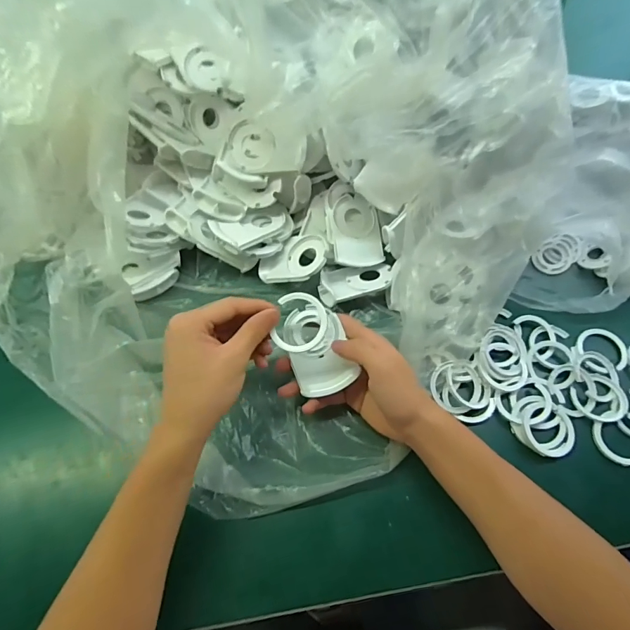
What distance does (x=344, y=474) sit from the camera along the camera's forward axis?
358mm

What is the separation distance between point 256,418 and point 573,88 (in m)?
0.567

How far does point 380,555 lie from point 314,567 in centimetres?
5.7

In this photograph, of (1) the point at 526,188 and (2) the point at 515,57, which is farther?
(1) the point at 526,188

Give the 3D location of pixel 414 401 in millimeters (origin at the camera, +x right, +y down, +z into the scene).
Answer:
(83, 72, 327)

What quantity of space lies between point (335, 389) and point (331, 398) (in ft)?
0.065

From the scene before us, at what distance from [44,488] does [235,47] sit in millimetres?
440

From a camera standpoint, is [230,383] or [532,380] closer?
[230,383]

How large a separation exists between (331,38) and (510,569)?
54.6 cm

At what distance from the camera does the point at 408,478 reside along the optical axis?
35.5 cm

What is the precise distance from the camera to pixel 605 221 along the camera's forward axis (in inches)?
16.93

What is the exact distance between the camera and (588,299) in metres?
0.431

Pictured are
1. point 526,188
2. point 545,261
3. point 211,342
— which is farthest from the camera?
point 545,261

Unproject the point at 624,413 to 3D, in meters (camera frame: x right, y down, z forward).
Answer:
(0.303, 0.097, 0.376)

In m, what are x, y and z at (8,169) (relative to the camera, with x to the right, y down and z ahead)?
(-0.300, -0.143, 0.412)

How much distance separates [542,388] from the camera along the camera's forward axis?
0.388 meters

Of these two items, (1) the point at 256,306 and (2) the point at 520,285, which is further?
(2) the point at 520,285

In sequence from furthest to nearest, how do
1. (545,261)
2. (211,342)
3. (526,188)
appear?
(545,261), (526,188), (211,342)

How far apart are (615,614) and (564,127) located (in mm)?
405

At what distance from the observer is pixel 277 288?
471 millimetres

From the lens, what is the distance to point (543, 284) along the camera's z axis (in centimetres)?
46.3

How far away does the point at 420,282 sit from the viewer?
1.285 feet

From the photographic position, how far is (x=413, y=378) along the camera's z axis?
337 mm
